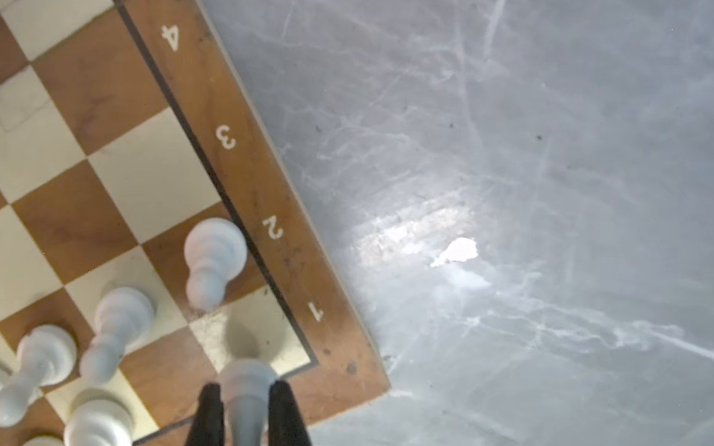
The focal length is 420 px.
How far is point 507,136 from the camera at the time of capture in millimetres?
128

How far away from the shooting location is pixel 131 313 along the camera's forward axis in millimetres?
101

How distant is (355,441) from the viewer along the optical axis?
6.14 inches

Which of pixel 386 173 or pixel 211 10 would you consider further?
pixel 386 173

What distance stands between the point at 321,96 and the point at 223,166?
3.4 centimetres

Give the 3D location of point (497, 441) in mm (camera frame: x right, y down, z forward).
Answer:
(43, 66, 164)

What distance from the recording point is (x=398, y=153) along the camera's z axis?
4.86 inches

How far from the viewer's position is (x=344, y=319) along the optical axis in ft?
0.396

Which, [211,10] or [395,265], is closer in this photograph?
[211,10]

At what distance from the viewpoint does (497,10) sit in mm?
115

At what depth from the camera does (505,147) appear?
12.9cm

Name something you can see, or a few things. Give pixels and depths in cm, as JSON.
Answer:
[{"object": "white pawn", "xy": [213, 255], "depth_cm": 9.6}, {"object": "white rook", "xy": [247, 384], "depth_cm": 9.9}]

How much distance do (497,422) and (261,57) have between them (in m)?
0.134

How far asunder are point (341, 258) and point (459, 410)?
0.064 m

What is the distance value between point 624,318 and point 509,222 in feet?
0.153

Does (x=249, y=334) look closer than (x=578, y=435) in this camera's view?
Yes

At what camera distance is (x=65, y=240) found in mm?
98

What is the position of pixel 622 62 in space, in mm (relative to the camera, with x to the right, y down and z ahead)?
(66, -40, 126)
